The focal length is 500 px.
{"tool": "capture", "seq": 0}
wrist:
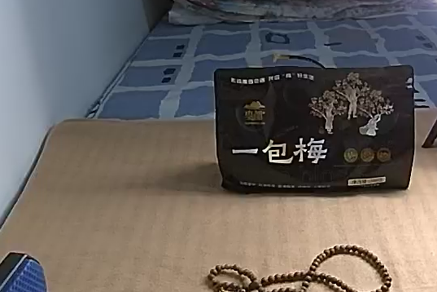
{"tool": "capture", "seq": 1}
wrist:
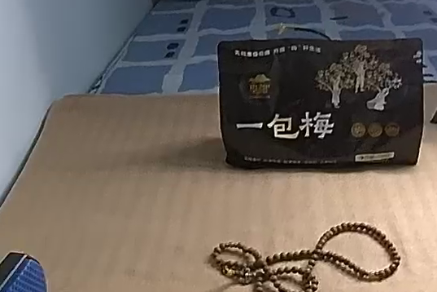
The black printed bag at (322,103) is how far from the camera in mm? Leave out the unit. 576
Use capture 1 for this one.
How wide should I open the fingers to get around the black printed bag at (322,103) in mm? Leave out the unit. 152
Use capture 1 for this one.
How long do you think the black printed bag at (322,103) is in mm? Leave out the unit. 240
